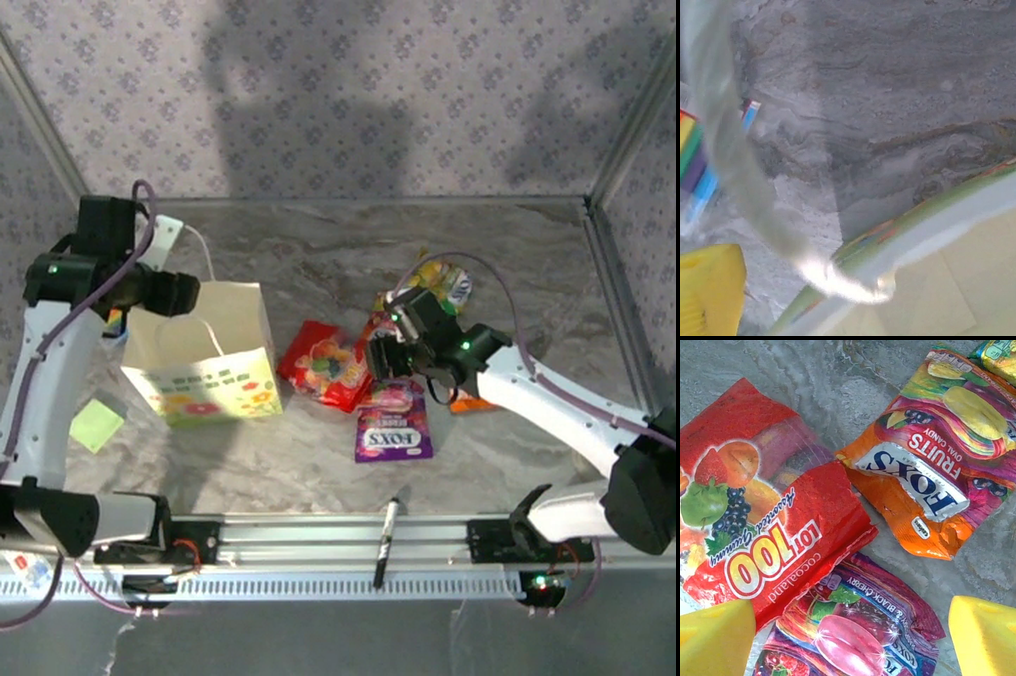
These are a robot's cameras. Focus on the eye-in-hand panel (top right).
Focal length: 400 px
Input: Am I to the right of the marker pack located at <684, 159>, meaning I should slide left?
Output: Yes.
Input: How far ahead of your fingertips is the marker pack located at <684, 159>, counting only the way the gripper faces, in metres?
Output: 0.238 m.
